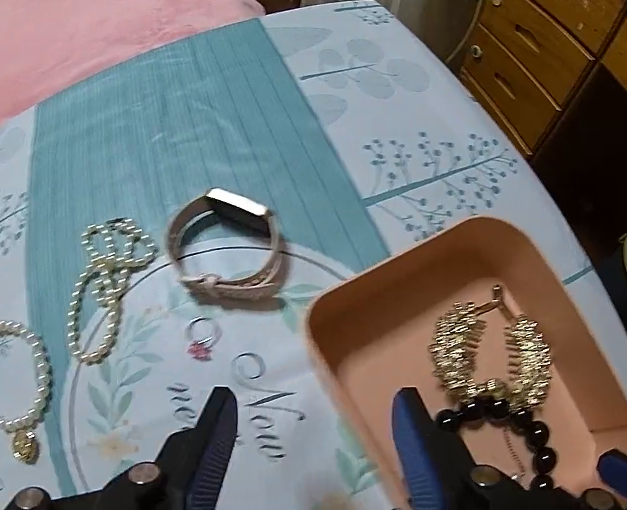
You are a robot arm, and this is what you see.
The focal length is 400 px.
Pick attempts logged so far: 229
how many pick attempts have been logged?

229 pick attempts

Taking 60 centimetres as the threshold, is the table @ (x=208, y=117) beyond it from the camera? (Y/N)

N.

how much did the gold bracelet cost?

Can't tell from a photo.

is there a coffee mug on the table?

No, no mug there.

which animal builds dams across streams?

The beaver

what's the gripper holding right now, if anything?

The gripper isn't holding anything.

